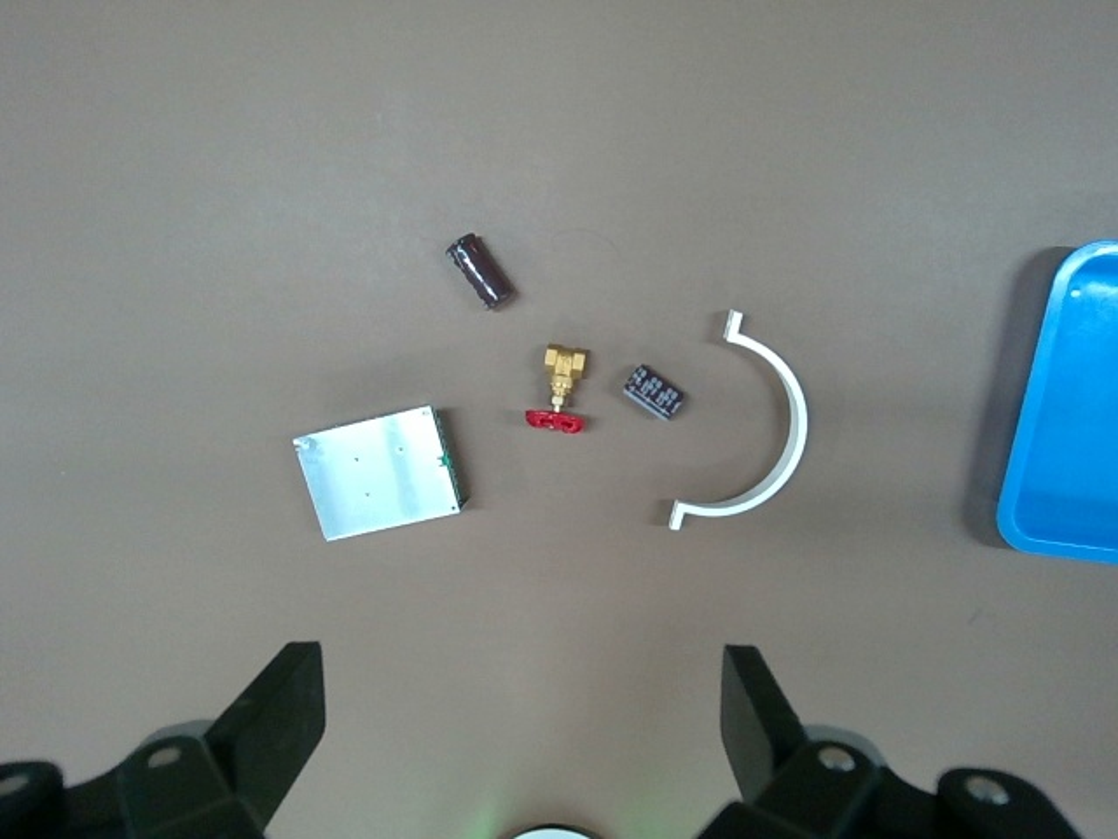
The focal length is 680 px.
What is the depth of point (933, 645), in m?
0.633
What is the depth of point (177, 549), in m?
0.663
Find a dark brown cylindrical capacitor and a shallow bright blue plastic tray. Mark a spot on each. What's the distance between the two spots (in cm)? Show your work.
Dark brown cylindrical capacitor: pixel (467, 252), depth ≈ 56.9 cm
Shallow bright blue plastic tray: pixel (1057, 507), depth ≈ 59.8 cm
Offset in the image plane ≈ 56.5 cm
Depth offset = 59.8 - 56.9 = 2.9 cm
Total distance = sqrt(offset in the image plane^2 + depth offset^2) = sqrt(56.5^2 + 2.9^2) = 56.6 cm
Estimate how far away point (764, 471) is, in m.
0.612
